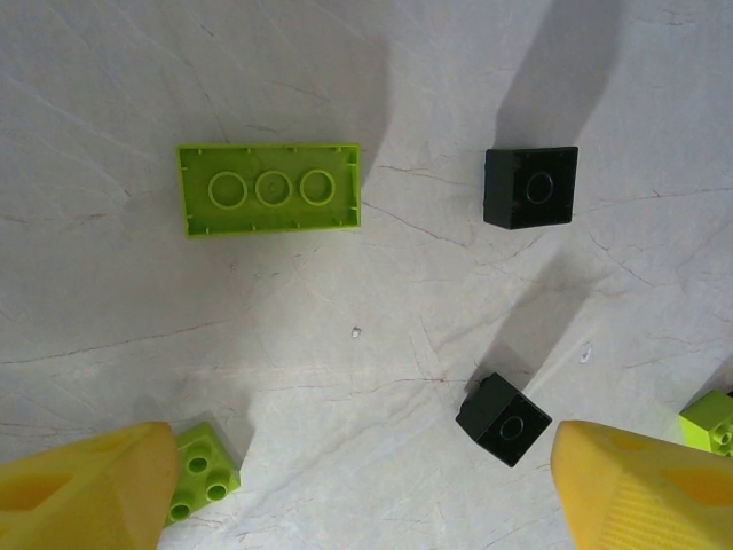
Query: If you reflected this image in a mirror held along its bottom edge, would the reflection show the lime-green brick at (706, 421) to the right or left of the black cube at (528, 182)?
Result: right
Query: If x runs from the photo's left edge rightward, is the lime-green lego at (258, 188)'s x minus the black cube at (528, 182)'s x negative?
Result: yes
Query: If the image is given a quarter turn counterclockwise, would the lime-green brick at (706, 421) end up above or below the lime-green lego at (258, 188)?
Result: above
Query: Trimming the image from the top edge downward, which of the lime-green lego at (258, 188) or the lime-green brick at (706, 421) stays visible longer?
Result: the lime-green brick
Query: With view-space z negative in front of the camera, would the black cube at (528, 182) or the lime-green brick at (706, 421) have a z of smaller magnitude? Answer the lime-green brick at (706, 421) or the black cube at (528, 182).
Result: the black cube
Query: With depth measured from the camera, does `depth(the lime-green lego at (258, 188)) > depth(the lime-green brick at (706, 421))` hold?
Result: no
